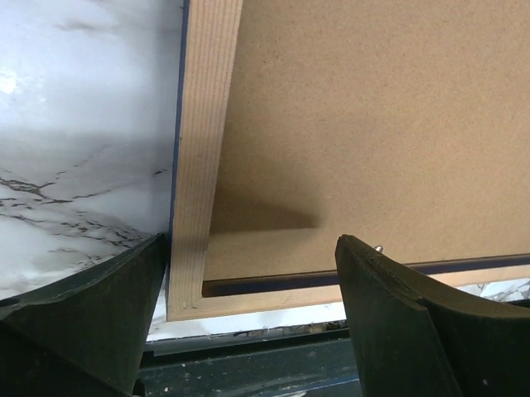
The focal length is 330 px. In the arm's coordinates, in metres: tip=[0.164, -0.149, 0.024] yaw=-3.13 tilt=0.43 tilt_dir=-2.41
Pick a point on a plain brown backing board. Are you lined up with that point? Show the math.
Plain brown backing board: pixel (378, 116)
Where the gripper would land: (245, 226)
Gap right in the picture ≈ 0.069 m
Gap up in the picture ≈ 0.046 m
Picture right, in the arm's axes = (cos(yaw), sin(yaw)) = (cos(-3.13), sin(-3.13)) = (-1.000, -0.012)
Picture up, in the arm's axes = (-sin(yaw), cos(yaw)) = (0.012, -1.000)
Move = gap right * picture right + gap up * picture up = 0.069 * (-1.000, -0.012) + 0.046 * (0.012, -1.000) = (-0.068, -0.047) m
New position = tip + move = (0.164, -0.149) + (-0.068, -0.047) = (0.096, -0.196) m
Length of the move = sqrt((-0.068)^2 + (-0.047)^2) = 0.083 m
Lined up (within 0.02 m)? 0.083 >= 0.02, so no
